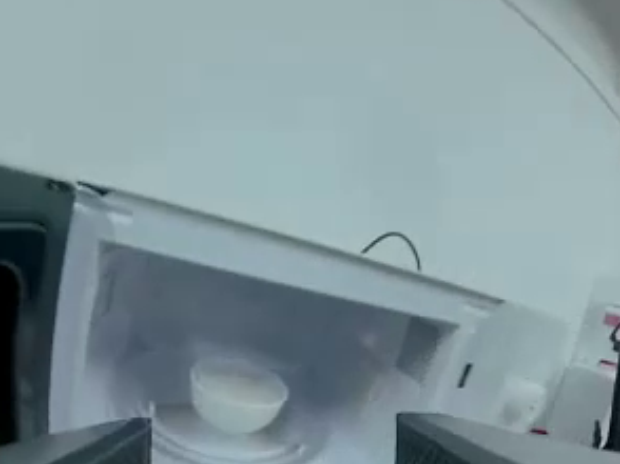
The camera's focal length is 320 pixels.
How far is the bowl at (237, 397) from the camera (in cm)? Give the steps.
Physical span ≈ 8.4 cm
Edges: (192, 396), (287, 396)
Apparent span = 287 - 192 = 95 px
Distance = focal length × physical span / apparent span = 320 × 8.4 / 95 = 28.3 cm
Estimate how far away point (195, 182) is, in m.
0.67
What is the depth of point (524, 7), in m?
0.83
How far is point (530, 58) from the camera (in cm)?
86.3
